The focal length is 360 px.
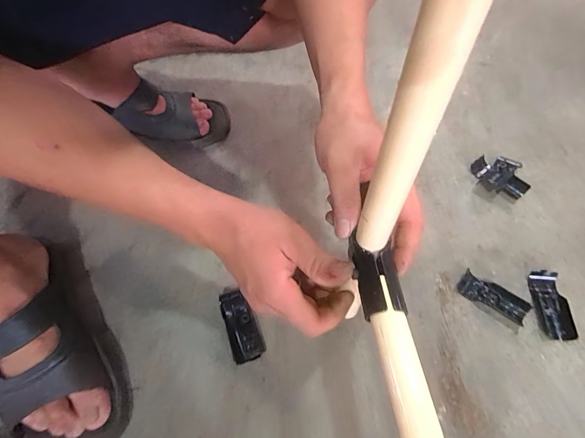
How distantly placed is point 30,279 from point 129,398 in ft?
0.552

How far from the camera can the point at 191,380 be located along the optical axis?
40.7cm

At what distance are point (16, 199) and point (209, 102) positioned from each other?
33.1cm

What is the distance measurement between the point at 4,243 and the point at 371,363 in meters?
0.435

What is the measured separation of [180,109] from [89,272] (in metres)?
0.288

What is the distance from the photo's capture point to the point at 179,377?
1.343 ft

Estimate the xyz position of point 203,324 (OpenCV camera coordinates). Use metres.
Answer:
(-0.109, 0.128, 0.437)

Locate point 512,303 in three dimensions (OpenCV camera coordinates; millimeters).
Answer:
(264, 101, 430)

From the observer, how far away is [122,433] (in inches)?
14.85

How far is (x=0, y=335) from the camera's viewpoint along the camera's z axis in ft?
1.187

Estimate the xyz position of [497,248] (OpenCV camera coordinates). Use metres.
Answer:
(0.274, 0.040, 0.479)

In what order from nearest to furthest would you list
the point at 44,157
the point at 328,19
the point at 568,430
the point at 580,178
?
the point at 44,157, the point at 328,19, the point at 568,430, the point at 580,178

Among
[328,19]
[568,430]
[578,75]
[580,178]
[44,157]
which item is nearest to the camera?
[44,157]

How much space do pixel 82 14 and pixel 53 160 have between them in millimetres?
214

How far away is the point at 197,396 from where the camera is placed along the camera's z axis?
398 millimetres

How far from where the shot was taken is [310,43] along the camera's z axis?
347 mm

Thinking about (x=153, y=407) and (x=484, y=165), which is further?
(x=484, y=165)

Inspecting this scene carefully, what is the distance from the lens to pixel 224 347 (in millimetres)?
423

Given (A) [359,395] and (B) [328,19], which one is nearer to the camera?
(B) [328,19]

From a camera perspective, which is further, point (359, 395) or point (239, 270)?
point (359, 395)

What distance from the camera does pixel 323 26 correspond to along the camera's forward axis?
0.330 m

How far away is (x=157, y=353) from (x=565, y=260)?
0.529 meters

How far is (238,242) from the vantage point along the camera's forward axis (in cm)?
29.1
